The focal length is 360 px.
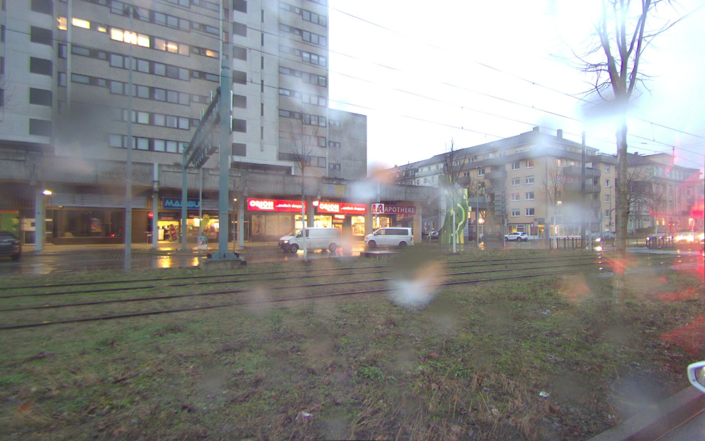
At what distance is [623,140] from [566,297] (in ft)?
10.6

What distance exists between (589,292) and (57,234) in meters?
39.5

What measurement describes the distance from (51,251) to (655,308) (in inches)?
1230

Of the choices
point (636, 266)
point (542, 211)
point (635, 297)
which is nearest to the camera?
point (635, 297)

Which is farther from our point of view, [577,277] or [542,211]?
[542,211]

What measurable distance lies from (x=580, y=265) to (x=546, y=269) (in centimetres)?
215

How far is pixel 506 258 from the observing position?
16.5 metres

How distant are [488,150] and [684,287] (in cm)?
6991

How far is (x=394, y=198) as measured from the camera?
1922 inches

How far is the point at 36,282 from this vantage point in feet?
28.7

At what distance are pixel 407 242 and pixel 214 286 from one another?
88.9 ft

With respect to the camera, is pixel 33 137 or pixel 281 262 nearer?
pixel 281 262

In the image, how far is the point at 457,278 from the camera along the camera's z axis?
31.8 ft

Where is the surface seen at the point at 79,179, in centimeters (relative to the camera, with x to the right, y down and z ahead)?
(-2025, -304, 2653)

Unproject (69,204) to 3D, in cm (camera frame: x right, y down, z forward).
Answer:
(-2520, -155, 3191)

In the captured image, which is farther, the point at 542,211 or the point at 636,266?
the point at 542,211

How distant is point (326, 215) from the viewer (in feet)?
167

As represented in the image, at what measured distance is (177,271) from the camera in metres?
11.3

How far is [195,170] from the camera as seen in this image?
30546 millimetres

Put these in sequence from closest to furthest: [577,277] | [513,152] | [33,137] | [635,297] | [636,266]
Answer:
1. [635,297]
2. [577,277]
3. [636,266]
4. [33,137]
5. [513,152]

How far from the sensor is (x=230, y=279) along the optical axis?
965 centimetres

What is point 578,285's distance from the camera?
28.7 ft

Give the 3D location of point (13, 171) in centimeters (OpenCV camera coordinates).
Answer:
(-2344, -341, 2476)
